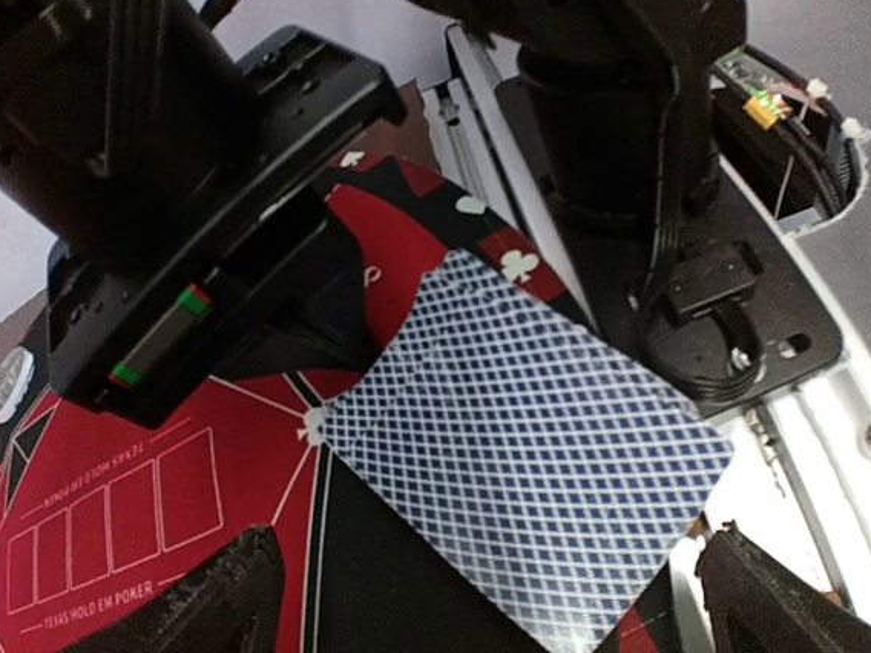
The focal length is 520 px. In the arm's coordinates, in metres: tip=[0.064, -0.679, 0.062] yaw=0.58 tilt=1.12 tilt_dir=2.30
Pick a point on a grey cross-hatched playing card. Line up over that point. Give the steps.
Grey cross-hatched playing card: pixel (519, 446)
Spot straight below the gripper: (534, 582)
Error right in the picture: about -0.003 m
Error up in the picture: about 0.040 m
Picture right, in the arm's axes = (cos(yaw), sin(yaw)) = (cos(0.58), sin(0.58)) = (0.836, 0.548)
Picture up, in the arm's axes = (-sin(yaw), cos(yaw)) = (-0.548, 0.836)
Move = error right * picture right + error up * picture up = -0.003 * (0.836, 0.548) + 0.040 * (-0.548, 0.836) = (-0.024, 0.032) m
New position = tip + move = (0.064, -0.679) + (-0.024, 0.032) = (0.040, -0.647) m
Length of the move = sqrt((-0.024)^2 + 0.032^2) = 0.040 m
Already lined up (within 0.02 m)? 0.040 >= 0.02, so no
